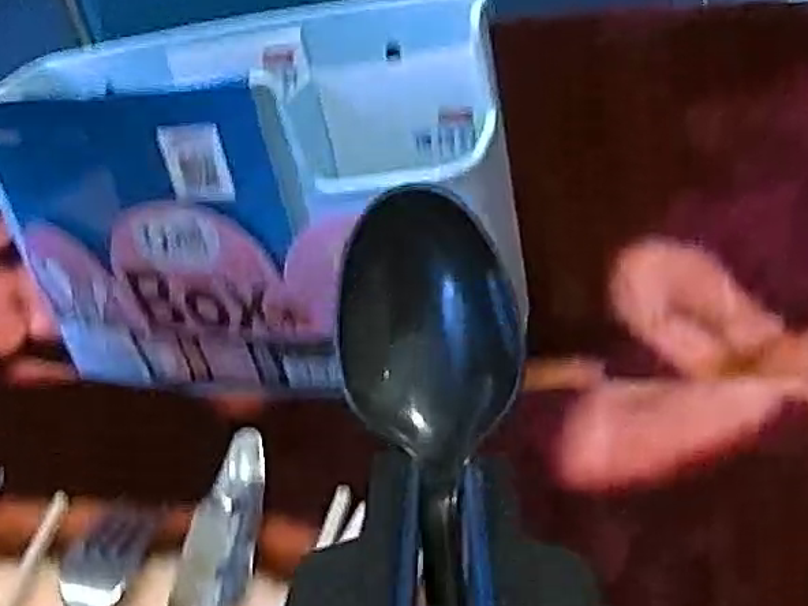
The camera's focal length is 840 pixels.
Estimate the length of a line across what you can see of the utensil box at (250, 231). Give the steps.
Physical span ≈ 13.6 cm
Edge pixels: (217, 22), (277, 396)
Span in pixels = sqrt((277 - 217)^2 + (396 - 22)^2) = 379 px
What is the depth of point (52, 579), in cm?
23.2
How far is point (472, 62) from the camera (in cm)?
26.8
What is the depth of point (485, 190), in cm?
24.6
